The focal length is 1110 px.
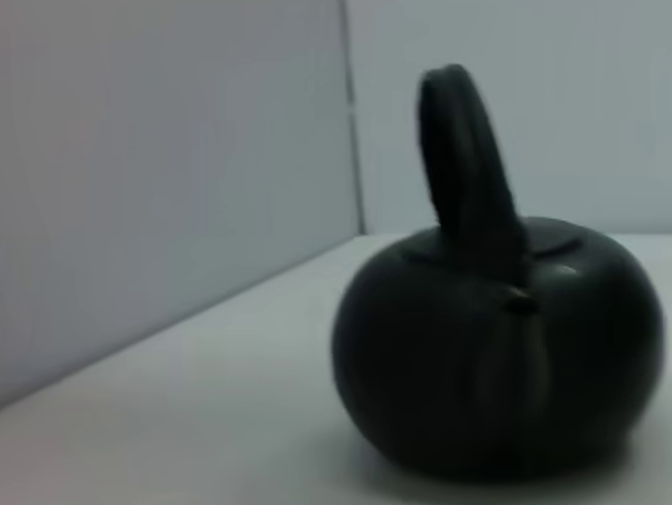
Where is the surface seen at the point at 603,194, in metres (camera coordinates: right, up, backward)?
(0.193, 0.042, -0.797)

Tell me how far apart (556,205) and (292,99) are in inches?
8.16

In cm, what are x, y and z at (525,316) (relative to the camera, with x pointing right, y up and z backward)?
(5.8, -1.9, -33.5)

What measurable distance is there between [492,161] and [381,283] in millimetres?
66

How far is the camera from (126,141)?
0.640 m

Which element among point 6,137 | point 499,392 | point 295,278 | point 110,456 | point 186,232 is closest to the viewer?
point 499,392

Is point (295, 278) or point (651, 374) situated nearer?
point (651, 374)

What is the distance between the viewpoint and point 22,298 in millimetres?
576

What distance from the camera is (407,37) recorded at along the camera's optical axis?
0.835 metres

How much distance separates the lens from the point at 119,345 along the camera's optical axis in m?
0.640

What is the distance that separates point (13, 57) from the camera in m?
0.566

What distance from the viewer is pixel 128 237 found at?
0.644 meters

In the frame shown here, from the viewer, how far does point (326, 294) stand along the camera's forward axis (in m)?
0.721

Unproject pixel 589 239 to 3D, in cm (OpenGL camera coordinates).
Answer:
(9.6, 0.5, -41.8)

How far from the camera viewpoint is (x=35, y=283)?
58.3cm

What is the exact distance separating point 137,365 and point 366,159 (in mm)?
321

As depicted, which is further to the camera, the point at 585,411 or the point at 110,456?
the point at 110,456

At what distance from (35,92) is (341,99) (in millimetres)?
313

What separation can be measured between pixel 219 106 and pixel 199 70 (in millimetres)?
28

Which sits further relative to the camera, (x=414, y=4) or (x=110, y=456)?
(x=414, y=4)

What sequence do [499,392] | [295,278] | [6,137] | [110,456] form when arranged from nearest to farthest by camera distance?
[499,392], [110,456], [6,137], [295,278]

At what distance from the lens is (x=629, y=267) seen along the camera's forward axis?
0.414 m

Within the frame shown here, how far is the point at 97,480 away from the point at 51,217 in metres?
0.177
